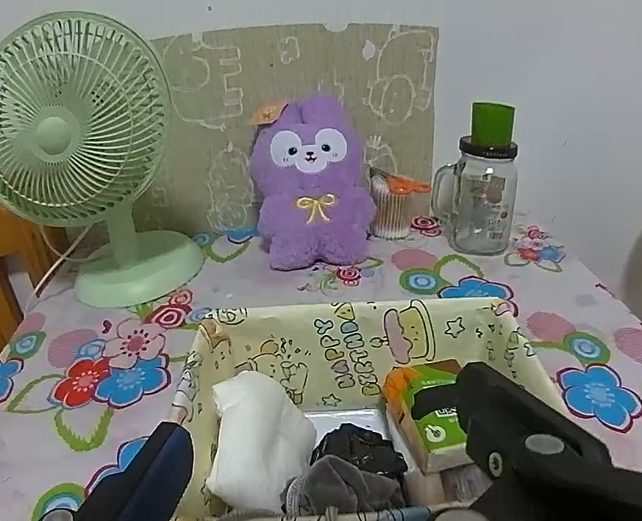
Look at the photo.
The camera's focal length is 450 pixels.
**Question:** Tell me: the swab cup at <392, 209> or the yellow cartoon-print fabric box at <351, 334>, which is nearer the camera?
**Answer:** The yellow cartoon-print fabric box

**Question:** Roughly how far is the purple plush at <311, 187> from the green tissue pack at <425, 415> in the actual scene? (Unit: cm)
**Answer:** 33.0 centimetres

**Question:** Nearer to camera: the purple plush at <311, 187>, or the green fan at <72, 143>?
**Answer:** The green fan

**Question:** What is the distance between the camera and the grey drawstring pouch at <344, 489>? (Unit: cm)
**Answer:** 17.8 centimetres

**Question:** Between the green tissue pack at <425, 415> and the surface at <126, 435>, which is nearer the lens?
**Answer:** The green tissue pack at <425, 415>

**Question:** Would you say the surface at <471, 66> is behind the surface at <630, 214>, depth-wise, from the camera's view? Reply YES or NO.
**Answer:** NO

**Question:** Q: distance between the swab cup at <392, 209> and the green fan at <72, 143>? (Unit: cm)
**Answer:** 38.7 centimetres

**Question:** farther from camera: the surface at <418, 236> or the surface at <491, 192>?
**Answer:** The surface at <418, 236>

